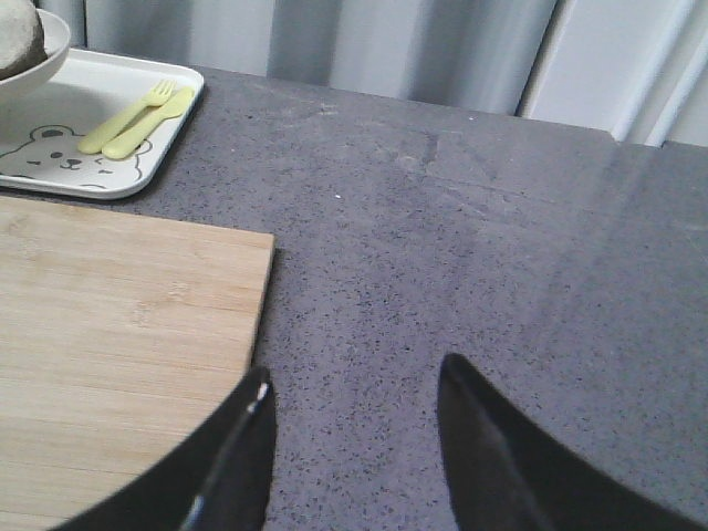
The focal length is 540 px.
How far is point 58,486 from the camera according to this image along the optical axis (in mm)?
246

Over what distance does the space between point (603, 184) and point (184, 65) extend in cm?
51.7

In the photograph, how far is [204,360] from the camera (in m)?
0.31

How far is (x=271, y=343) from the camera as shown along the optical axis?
0.35 meters

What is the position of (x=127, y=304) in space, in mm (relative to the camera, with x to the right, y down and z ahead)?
(-136, 32, 335)

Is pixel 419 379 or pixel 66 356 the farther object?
pixel 419 379

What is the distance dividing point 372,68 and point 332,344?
0.45 metres

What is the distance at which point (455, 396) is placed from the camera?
0.323 ft

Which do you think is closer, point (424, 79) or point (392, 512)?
point (392, 512)

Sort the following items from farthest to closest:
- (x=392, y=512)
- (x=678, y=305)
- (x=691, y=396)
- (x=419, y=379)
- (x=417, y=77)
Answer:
1. (x=417, y=77)
2. (x=678, y=305)
3. (x=691, y=396)
4. (x=419, y=379)
5. (x=392, y=512)

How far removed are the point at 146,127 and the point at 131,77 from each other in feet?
0.42

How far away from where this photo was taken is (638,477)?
0.31m

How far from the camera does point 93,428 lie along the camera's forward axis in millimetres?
270

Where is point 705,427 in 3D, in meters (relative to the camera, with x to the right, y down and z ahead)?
(0.226, 0.112, 0.350)

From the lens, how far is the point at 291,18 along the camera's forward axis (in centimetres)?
66.9

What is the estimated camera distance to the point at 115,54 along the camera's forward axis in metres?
0.67

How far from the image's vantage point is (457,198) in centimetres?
52.6

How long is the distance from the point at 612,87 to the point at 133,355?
634 mm

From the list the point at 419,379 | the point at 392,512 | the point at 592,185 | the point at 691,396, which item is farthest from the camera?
the point at 592,185

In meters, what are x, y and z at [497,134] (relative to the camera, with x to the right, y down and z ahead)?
(0.176, -0.142, 0.656)

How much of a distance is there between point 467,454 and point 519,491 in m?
0.03

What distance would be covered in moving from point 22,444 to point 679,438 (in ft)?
1.21

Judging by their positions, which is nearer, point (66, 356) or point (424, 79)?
point (66, 356)
